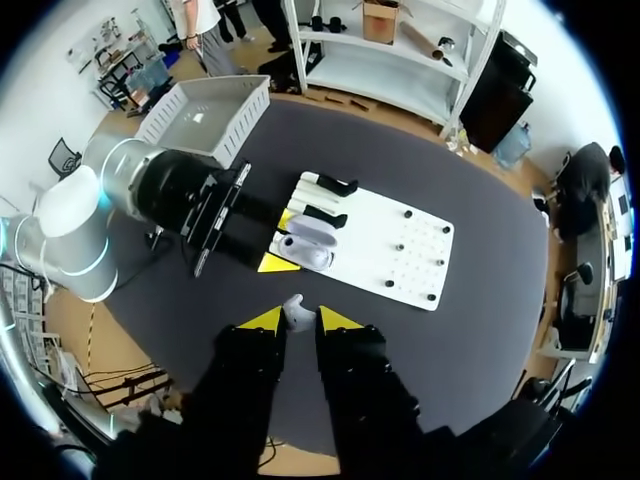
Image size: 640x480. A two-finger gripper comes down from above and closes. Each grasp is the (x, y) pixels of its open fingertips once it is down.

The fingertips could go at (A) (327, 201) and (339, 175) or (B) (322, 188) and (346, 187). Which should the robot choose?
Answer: A

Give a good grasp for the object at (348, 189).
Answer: [[332, 199], [340, 179]]

